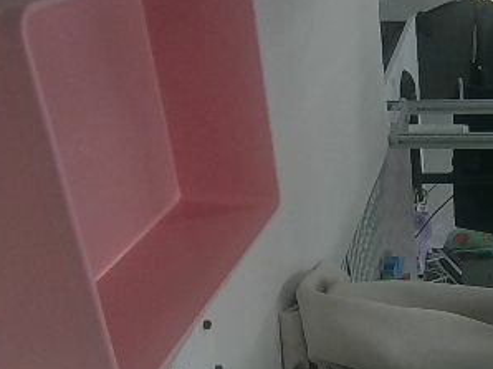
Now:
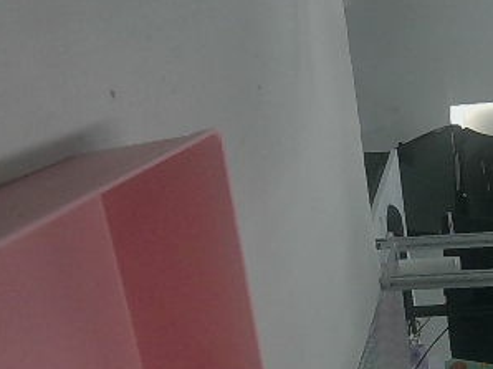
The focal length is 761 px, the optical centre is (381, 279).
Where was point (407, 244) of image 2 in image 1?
[418, 107]
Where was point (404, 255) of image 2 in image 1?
[415, 119]
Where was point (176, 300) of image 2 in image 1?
[203, 97]
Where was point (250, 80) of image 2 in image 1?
out of view
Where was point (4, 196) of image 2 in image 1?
out of view
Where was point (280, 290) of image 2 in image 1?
[292, 122]
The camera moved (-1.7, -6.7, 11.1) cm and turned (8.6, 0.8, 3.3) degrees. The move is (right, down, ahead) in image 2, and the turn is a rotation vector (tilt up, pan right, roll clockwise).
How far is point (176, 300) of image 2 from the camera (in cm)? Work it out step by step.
Match in image 1: (203, 97)
Lens distortion: small
With the camera's turn undone = (203, 97) rotated by (-8.6, -0.8, -3.3) degrees = (189, 224)
Shift in y = 224 - 300 = -76 px
Pixels from centre = 224 - 279 = -55 px
Depth = (focal length * move down - pixels from centre * move ahead) / shift = (761 * (-6.7) - (-55) * 11.1) / (-76) = (-5098.7 - (-610.5)) / (-76) = -4488.2 / (-76) = 59.1 cm
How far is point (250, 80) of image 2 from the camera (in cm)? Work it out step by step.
Match in image 1: out of view, so can't triangulate
Depth: about 92.4 cm
